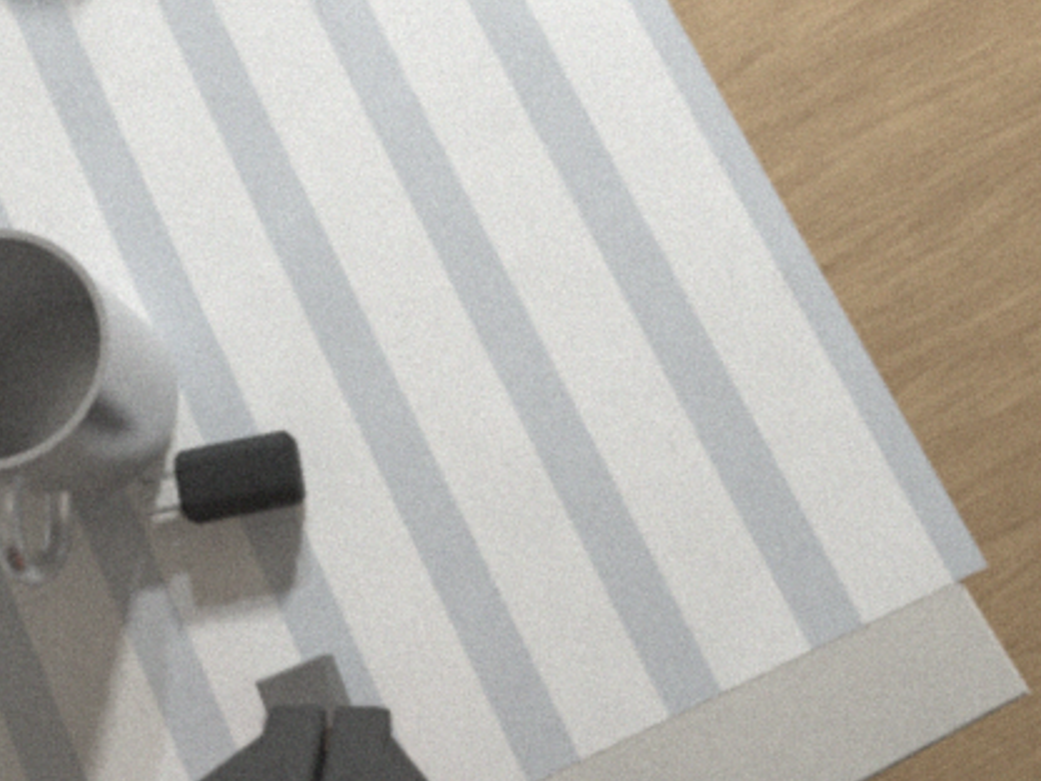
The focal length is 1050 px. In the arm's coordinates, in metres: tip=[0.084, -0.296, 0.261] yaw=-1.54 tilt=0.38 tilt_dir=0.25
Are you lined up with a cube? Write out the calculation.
Cube: at (306, 687)
Spot straight below the gripper: (446, 685)
Error right in the picture ≈ -0.049 m
Error up in the picture ≈ -0.001 m
Picture right, in the arm's axes = (cos(yaw), sin(yaw)) = (cos(-1.54), sin(-1.54)) = (0.031, -1.000)
Picture up, in the arm's axes = (-sin(yaw), cos(yaw)) = (1.000, 0.031)
Move = error right × picture right + error up × picture up = -0.049 × (0.031, -1.000) + (-0.001) × (1.000, 0.031) = (-0.003, 0.049) m
Target = tip + move = (0.084, -0.296) + (-0.003, 0.049) = (0.081, -0.247) m
Length of the move = √((-0.003)² + 0.049²) = 0.049 m
Lined up (within 0.02 m)? 0.049 ≥ 0.02, so no
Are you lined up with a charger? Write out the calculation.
Charger: at (236, 479)
Spot straight below the gripper: (446, 685)
Error right in the picture ≈ -0.079 m
Error up in the picture ≈ 0.074 m
Picture right, in the arm's axes = (cos(yaw), sin(yaw)) = (cos(-1.54), sin(-1.54)) = (0.031, -1.000)
Picture up, in the arm's axes = (-sin(yaw), cos(yaw)) = (1.000, 0.031)
Move = error right × picture right + error up × picture up = -0.079 × (0.031, -1.000) + 0.074 × (1.000, 0.031) = (0.072, 0.081) m
Target = tip + move = (0.084, -0.296) + (0.072, 0.081) = (0.156, -0.215) m
Length of the move = √(0.072² + 0.081²) = 0.108 m
Lined up (within 0.02 m)? 0.108 ≥ 0.02, so no
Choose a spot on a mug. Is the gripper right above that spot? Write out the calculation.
Mug: at (16, 376)
Spot straight below the gripper: (446, 685)
Error right in the picture ≈ -0.175 m
Error up in the picture ≈ 0.118 m
Picture right, in the arm's axes = (cos(yaw), sin(yaw)) = (cos(-1.54), sin(-1.54)) = (0.031, -1.000)
Picture up, in the arm's axes = (-sin(yaw), cos(yaw)) = (1.000, 0.031)
Move = error right × picture right + error up × picture up = -0.175 × (0.031, -1.000) + 0.118 × (1.000, 0.031) = (0.113, 0.179) m
Target = tip + move = (0.084, -0.296) + (0.113, 0.179) = (0.197, -0.117) m
Length of the move = √(0.113² + 0.179²) = 0.212 m
Lined up (within 0.02 m)? 0.212 ≥ 0.02, so no
